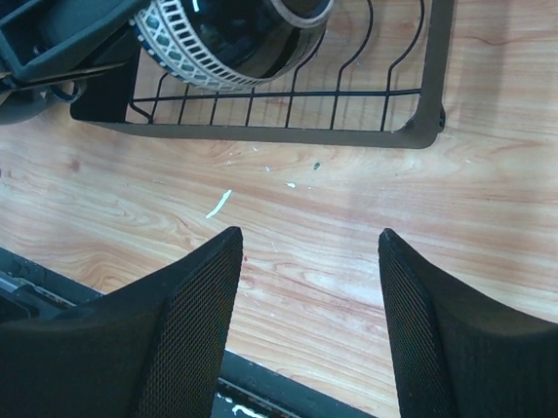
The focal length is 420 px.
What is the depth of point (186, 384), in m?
0.09
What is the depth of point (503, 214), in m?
0.25
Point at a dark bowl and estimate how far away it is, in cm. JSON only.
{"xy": [230, 25], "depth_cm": 17.0}
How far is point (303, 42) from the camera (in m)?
0.20
